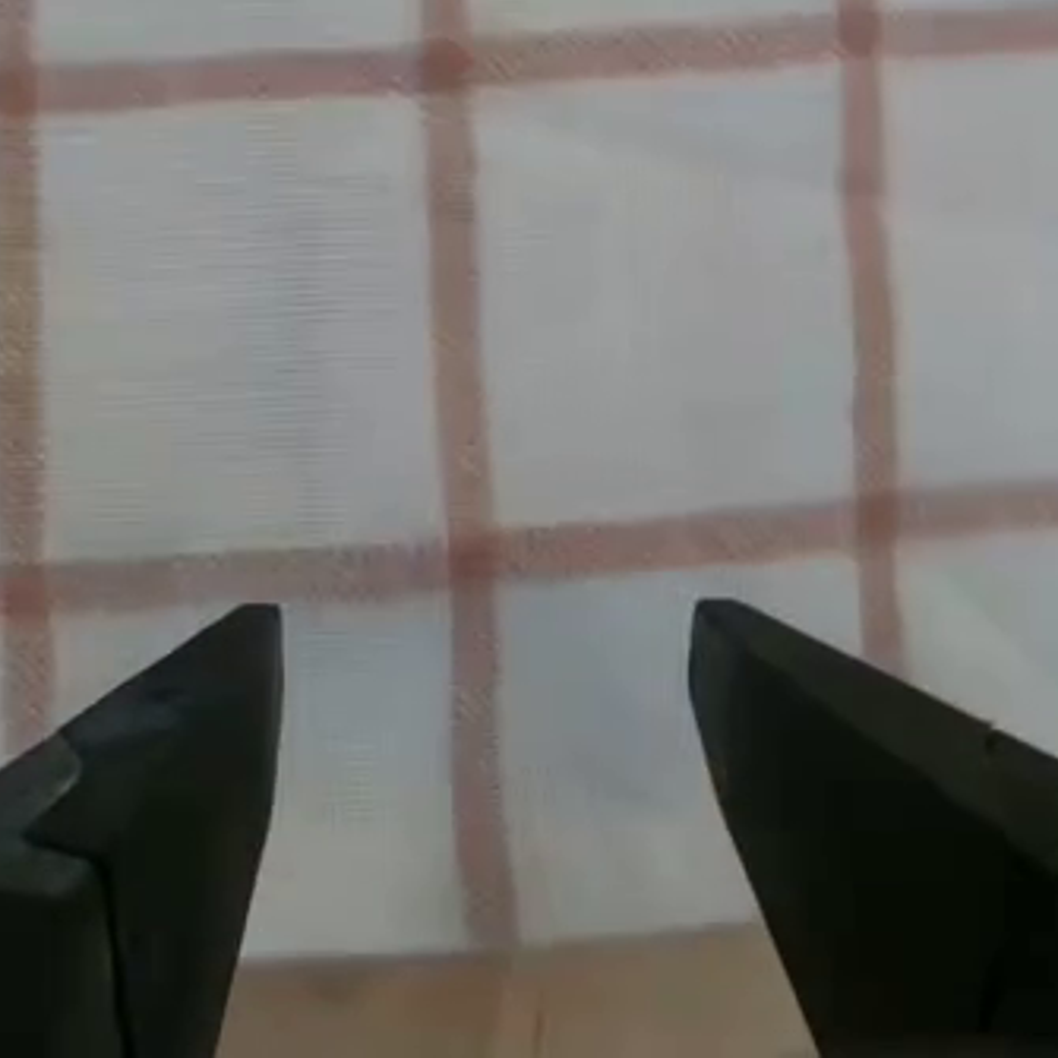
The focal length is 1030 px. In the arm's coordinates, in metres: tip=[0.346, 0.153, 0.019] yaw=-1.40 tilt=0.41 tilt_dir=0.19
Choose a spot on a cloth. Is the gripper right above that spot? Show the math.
Cloth: pixel (36, 285)
Where the gripper would land: (474, 634)
Error right in the picture ≈ -0.058 m
Error up in the picture ≈ 0.047 m
Picture right, in the arm's axes = (cos(yaw), sin(yaw)) = (cos(-1.40), sin(-1.40)) = (0.170, -0.985)
Picture up, in the arm's axes = (-sin(yaw), cos(yaw)) = (0.985, 0.170)
Move = error right × picture right + error up × picture up = -0.058 × (0.170, -0.985) + 0.047 × (0.985, 0.170) = (0.036, 0.065) m
Goal = tip + move = (0.346, 0.153) + (0.036, 0.065) = (0.382, 0.218) m
Length of the move = √(0.036² + 0.065²) = 0.074 m
Lined up (within 0.02 m)? 0.074 ≥ 0.02, so no
